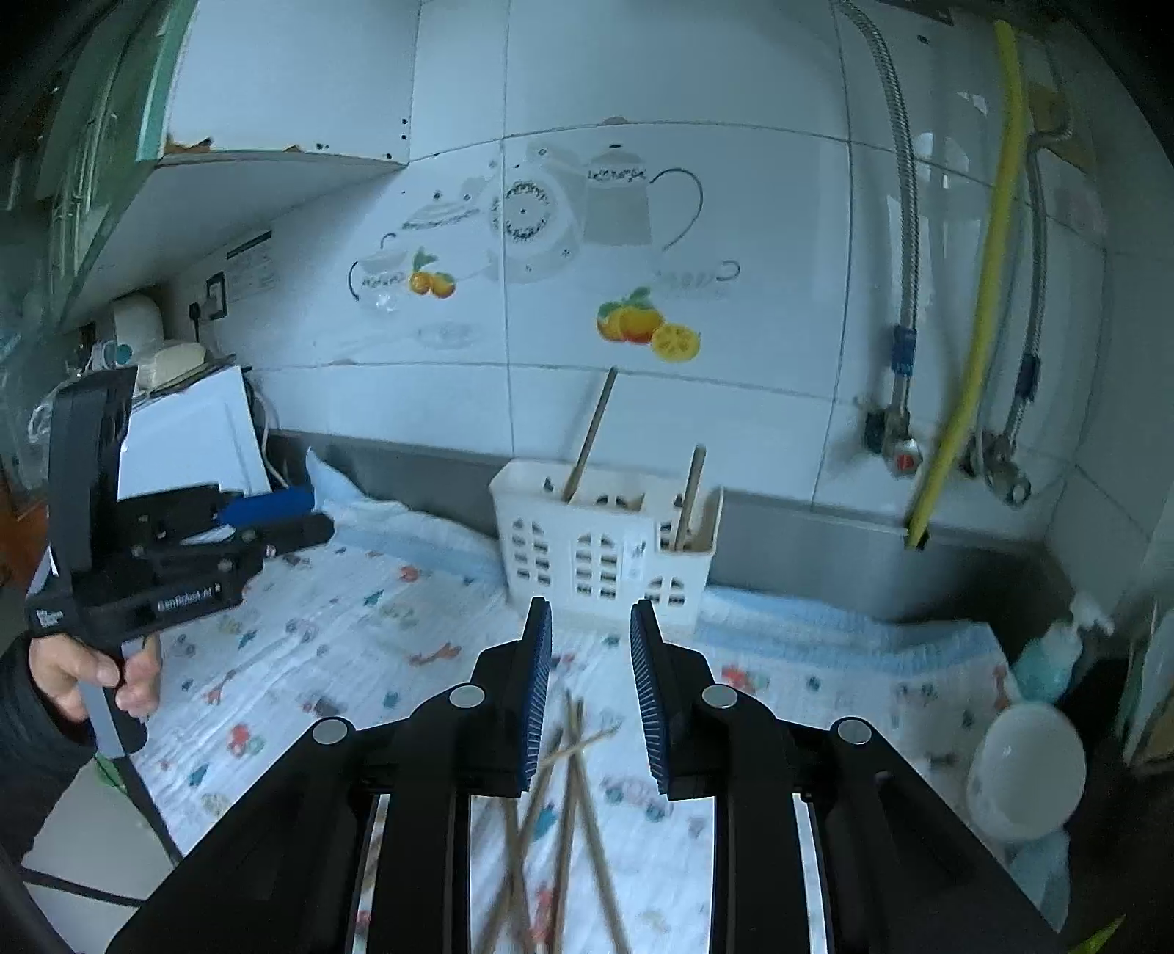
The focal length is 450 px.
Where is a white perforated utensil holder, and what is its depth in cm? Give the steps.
Position in the image: (593, 555)
Endpoints: (499, 534), (711, 560)
Span in the image = √((711 − 499)² + (560 − 534)²) = 214 px
True span ≈ 18.6 cm
Depth = focal length × true span ÷ span in the image = 450 × 18.6 ÷ 214 = 39.1 cm
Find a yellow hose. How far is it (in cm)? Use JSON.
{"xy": [955, 435], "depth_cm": 31.2}
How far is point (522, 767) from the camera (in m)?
0.066
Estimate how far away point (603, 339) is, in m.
0.416
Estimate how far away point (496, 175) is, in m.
0.362
